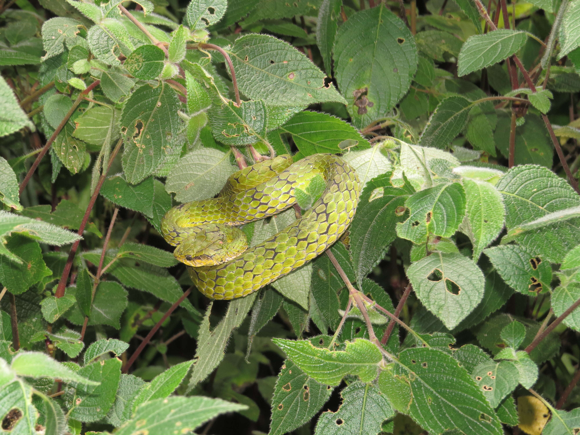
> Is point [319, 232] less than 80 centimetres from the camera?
yes
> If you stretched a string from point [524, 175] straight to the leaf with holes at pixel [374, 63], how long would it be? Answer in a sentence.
I'd say 16.4 centimetres.
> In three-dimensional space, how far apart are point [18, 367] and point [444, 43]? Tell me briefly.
approx 41.3 centimetres
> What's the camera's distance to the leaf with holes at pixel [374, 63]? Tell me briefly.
Maybe 48.6 centimetres.
